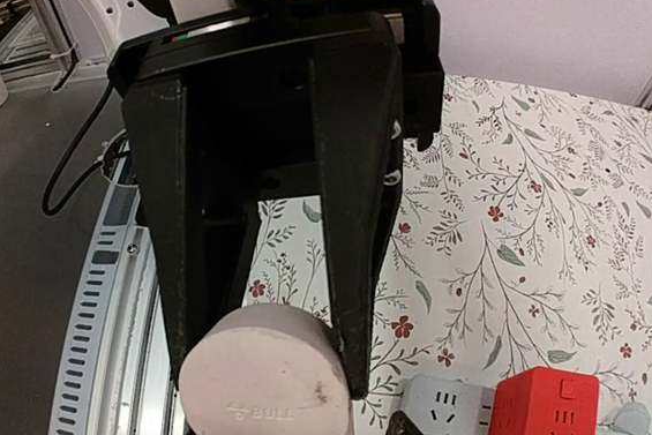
Query: Hey, how would you shift the plug located at (262, 382) so it ends up where the red cube-shaped plastic adaptor located at (544, 415) is? Use the camera's left/right, up/down and forward/back.
A: 0.162 meters to the right / 0.088 meters up / 0.123 meters forward B: 0.162 meters to the left / 0.088 meters up / 0.123 meters forward C: 0.162 meters to the right / 0.088 meters down / 0.123 meters forward D: 0.162 meters to the left / 0.088 meters down / 0.123 meters forward
Result: C
Query: Choose right or left: which side of the plug located at (262, 382) is the power strip located at (449, 410) on in the image?
A: right B: left
Result: A
Query: compared to the power strip located at (449, 410), is the plug located at (262, 382) farther from or closer to the camera?
A: farther B: closer
Result: B
